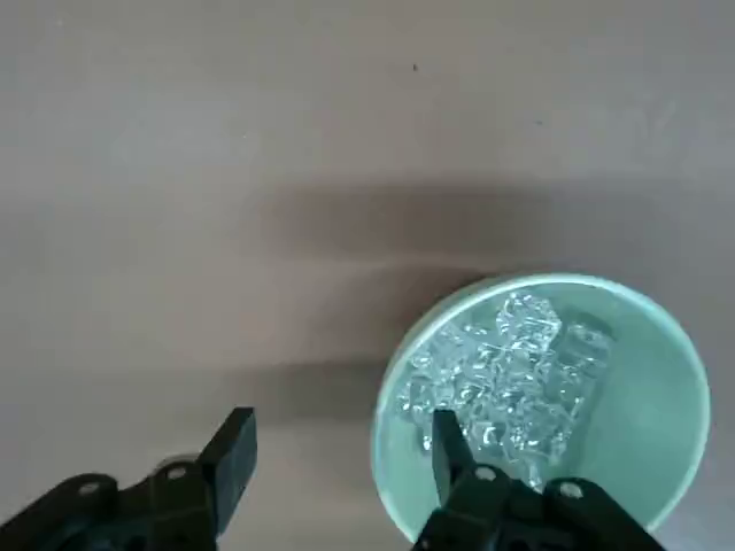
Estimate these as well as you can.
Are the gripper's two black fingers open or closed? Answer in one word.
Open
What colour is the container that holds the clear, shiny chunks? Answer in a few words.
Pale mint green
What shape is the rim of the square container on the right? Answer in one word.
Round
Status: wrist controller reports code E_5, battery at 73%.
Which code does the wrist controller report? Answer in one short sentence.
The wrist controller reports code E_5.
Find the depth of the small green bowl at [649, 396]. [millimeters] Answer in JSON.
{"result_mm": 173}
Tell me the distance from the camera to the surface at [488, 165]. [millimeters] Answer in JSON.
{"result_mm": 187}
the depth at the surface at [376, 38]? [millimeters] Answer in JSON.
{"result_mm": 175}
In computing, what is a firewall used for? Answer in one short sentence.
A firewall filters network traffic to block unwanted connections.
